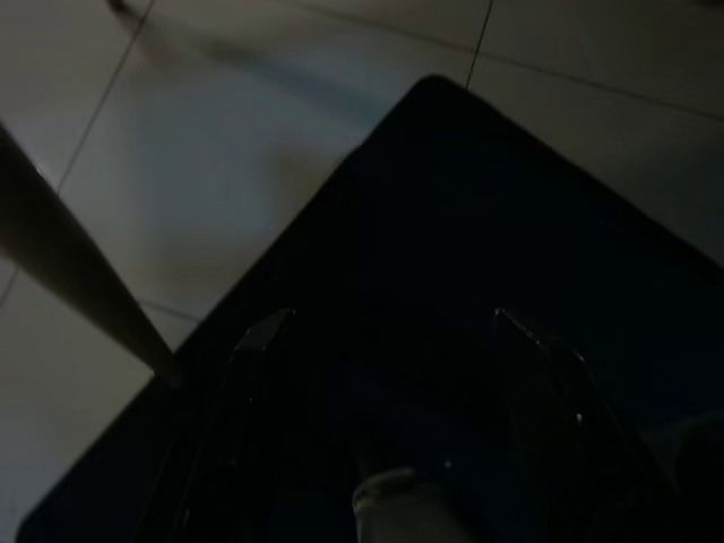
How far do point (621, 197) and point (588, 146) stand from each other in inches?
4.20

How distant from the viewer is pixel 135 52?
0.789 m

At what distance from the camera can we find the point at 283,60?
0.803m

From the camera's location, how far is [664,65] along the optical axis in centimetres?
84.7

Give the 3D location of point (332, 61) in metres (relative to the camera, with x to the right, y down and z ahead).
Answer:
(-0.060, -0.381, 0.806)

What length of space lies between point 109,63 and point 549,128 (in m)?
0.781

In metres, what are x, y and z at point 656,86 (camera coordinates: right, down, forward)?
(0.540, -0.352, 0.839)

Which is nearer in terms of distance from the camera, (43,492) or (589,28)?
(43,492)

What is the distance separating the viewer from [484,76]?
81.4 centimetres

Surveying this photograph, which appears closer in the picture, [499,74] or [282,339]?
[282,339]

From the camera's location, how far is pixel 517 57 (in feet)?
2.716

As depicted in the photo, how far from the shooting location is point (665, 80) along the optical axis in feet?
2.762

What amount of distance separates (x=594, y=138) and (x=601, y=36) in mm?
212

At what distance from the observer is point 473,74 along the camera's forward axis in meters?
0.814

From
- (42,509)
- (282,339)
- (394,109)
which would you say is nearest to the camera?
(282,339)

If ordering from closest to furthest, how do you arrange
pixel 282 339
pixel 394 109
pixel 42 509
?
pixel 282 339 → pixel 42 509 → pixel 394 109

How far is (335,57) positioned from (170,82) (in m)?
0.292

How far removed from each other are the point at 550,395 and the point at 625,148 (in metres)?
0.885

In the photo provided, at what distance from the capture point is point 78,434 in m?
0.633

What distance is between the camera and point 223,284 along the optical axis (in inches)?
27.12

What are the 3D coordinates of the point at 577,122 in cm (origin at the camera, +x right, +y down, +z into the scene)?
(38.0, -27.4, 81.2)

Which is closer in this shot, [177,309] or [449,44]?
[177,309]

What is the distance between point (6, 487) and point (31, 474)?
3.3 centimetres
